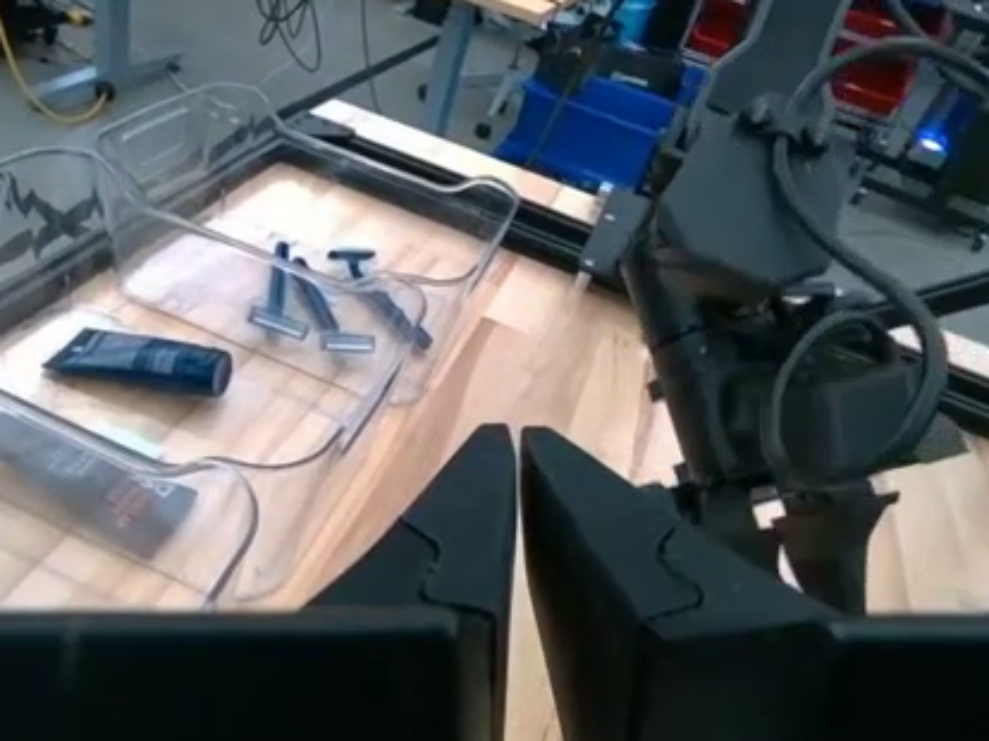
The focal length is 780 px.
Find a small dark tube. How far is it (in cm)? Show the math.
Position in the image: (137, 359)
Edges: (66, 348), (231, 375)
Apparent size = sqrt((231 - 66)**2 + (375 - 348)**2) = 167 px
Physical size ~ 10.3 cm
Distance from the camera = focal length * physical size / apparent size = 780 * 10.3 / 167 = 48.1 cm
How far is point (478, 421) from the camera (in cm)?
51.0
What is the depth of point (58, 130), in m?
2.404
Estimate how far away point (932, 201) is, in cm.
350.0
